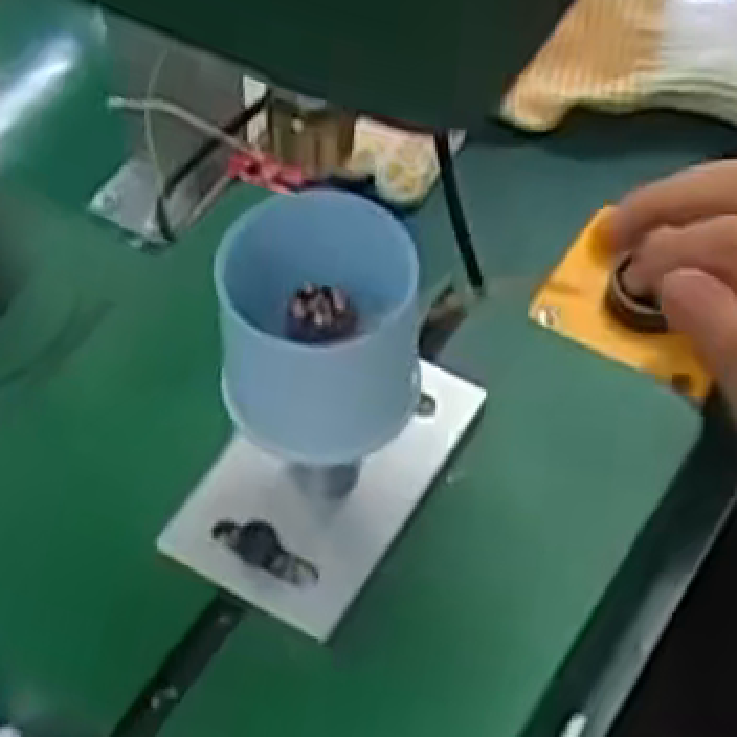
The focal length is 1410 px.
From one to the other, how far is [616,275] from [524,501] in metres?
0.095

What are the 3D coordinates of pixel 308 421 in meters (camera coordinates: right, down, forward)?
(-0.015, 0.014, 0.365)

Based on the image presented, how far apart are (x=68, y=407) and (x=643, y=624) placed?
0.686ft

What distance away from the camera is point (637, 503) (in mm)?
446

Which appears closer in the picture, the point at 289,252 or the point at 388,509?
the point at 289,252

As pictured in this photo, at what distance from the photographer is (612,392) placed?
462 millimetres

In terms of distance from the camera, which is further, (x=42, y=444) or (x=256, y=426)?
(x=42, y=444)

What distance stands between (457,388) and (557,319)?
0.058 metres

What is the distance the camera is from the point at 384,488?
1.441 ft

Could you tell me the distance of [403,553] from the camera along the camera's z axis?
42.5 cm

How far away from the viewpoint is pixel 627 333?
48.0 centimetres

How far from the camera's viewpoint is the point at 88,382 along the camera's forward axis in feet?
1.566

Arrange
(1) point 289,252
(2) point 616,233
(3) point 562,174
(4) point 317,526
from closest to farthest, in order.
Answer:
(1) point 289,252 < (4) point 317,526 < (2) point 616,233 < (3) point 562,174

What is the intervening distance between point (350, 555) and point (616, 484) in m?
0.090

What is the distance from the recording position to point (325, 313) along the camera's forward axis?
0.364m

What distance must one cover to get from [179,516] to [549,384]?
12.8cm

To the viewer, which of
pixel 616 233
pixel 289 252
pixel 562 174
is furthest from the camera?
pixel 562 174

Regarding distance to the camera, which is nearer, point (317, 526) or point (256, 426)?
point (256, 426)

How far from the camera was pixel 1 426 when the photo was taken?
18.14 inches

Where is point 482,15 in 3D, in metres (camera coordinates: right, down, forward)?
(0.014, -0.045, 0.180)

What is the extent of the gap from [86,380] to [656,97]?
0.934 ft

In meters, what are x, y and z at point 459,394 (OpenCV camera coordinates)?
(0.029, 0.008, 0.449)

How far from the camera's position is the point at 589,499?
44.6cm
